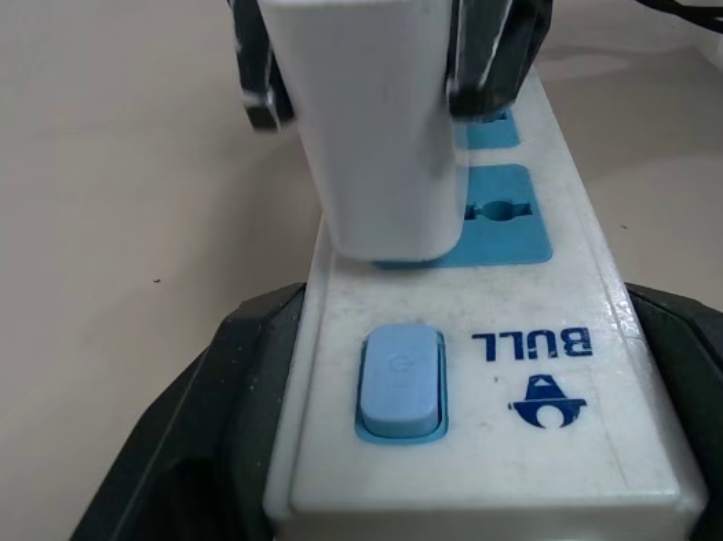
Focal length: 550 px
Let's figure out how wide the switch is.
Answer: 0.011 m
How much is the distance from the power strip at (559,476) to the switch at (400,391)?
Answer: 0.023 m
